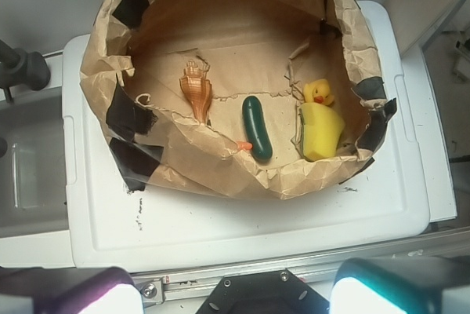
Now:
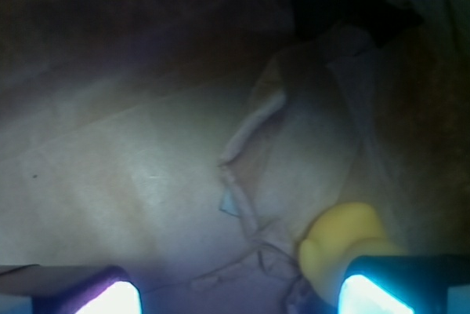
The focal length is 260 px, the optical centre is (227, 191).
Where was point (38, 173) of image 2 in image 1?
[236, 52]
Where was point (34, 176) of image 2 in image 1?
[235, 52]
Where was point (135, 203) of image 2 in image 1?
[261, 67]
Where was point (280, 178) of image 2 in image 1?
[304, 72]
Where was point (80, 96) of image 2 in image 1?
[254, 34]
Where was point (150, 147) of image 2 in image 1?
[270, 54]
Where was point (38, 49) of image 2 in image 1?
[247, 18]
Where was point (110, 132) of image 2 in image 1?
[260, 46]
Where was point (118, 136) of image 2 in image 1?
[262, 48]
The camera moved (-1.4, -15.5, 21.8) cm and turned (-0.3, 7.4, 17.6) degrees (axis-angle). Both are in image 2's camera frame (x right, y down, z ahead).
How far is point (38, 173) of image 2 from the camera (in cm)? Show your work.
Same point in image 1: (236, 52)
Lens distortion: too large to triangulate
Estimated depth ≈ 8.8 cm
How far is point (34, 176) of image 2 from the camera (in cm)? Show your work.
Same point in image 1: (235, 52)
Lens distortion: too large to triangulate
Estimated depth ≈ 8.8 cm
